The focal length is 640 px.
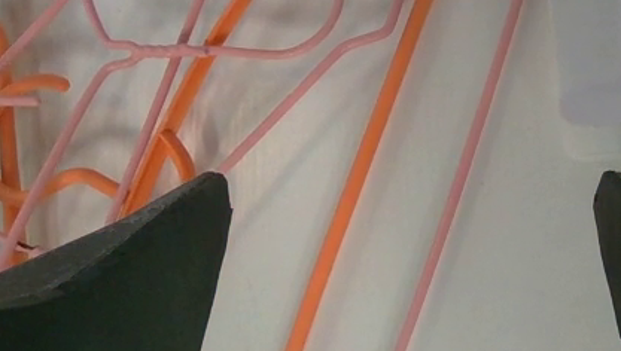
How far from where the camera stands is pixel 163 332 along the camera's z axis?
0.118 metres

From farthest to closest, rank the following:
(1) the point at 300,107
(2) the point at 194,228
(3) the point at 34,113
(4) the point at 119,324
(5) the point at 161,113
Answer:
(3) the point at 34,113 → (5) the point at 161,113 → (1) the point at 300,107 → (2) the point at 194,228 → (4) the point at 119,324

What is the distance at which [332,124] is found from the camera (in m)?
0.274

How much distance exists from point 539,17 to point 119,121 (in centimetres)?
19.9

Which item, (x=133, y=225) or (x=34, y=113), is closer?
(x=133, y=225)

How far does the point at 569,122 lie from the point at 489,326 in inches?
3.23

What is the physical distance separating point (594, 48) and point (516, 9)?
4.4 centimetres

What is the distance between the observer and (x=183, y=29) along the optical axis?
0.300 meters

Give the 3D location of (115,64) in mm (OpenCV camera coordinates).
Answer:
(-92, -54, 325)

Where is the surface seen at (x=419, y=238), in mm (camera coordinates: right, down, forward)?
(43, 25, 253)

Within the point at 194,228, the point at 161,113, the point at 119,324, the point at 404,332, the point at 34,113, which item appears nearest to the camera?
the point at 119,324

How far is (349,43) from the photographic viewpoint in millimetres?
274

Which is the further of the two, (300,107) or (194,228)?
(300,107)

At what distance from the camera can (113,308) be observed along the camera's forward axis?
0.326 ft

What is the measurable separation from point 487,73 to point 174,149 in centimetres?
13.5

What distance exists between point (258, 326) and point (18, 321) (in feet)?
0.669

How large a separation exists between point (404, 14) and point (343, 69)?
35 mm

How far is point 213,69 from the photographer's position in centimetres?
30.2

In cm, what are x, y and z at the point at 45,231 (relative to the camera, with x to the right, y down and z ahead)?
(-12.2, 2.5, 32.9)

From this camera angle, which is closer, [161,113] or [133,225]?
[133,225]

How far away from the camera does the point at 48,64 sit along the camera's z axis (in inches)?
13.53

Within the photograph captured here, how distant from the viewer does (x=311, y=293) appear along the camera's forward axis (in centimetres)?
26.4

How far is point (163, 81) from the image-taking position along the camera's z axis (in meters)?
0.295
